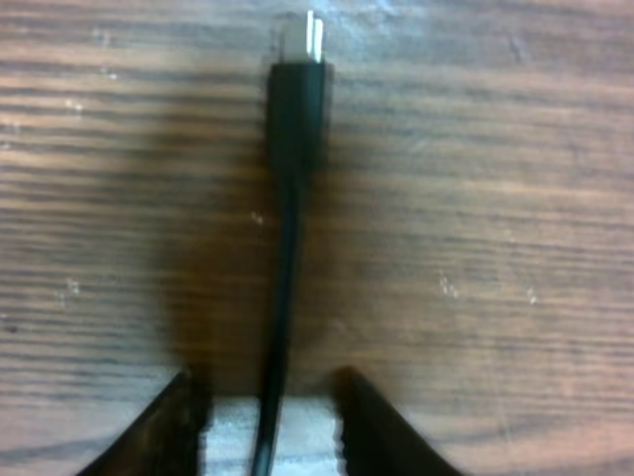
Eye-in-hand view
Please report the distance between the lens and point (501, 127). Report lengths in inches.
3.6 inches or so.
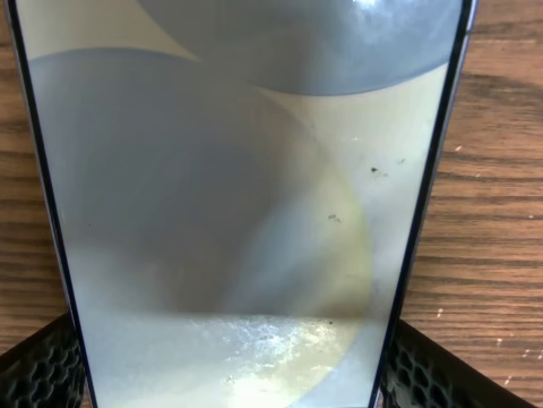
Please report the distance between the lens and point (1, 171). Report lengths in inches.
3.2 inches or so.
